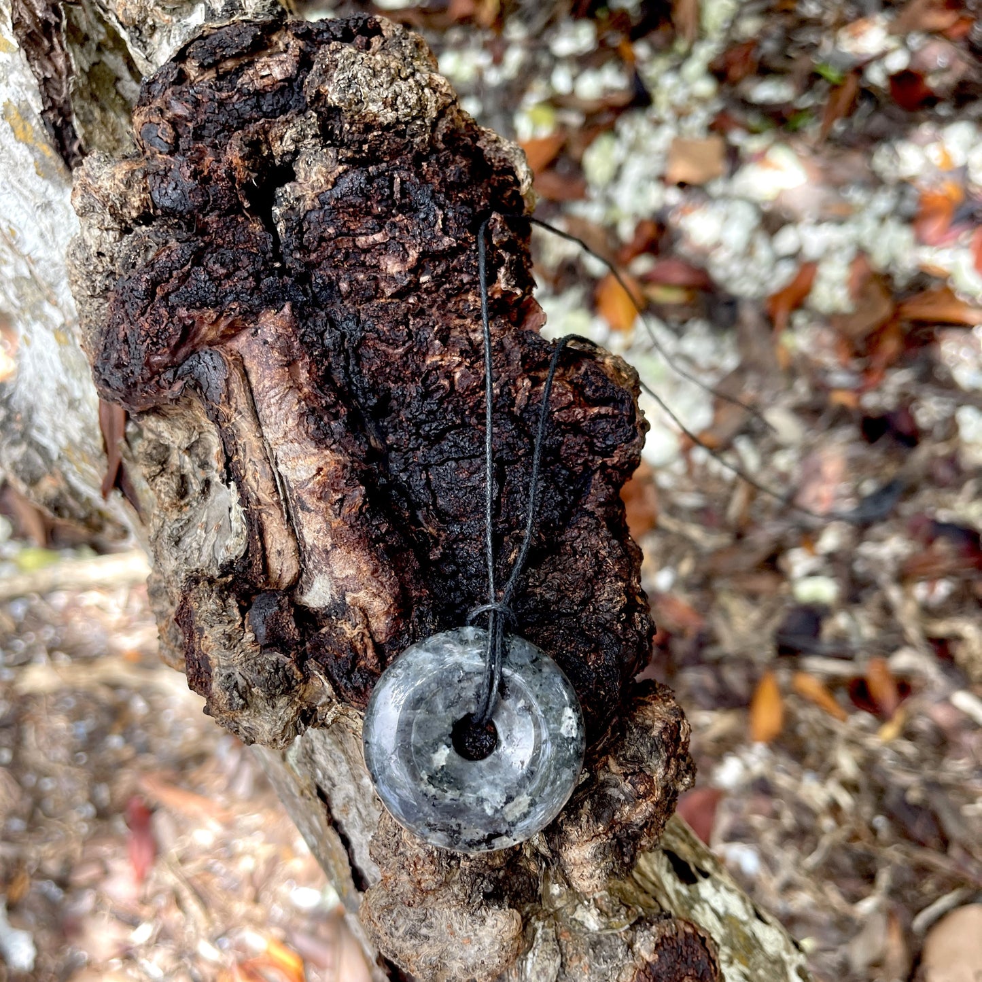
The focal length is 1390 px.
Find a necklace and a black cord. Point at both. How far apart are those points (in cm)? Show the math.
Necklace: pixel (480, 695), depth ≈ 25.4 cm
Black cord: pixel (507, 595), depth ≈ 26.0 cm
Gap across the image ≈ 1.9 cm
Depth gap = 26.0 - 25.4 = 0.6 cm
Distance = √(gap across the image² + depth gap²) = √(1.9² + 0.6²) = 2.0 cm
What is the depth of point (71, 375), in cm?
32.4
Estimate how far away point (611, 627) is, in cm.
26.8
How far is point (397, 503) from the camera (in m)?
0.270
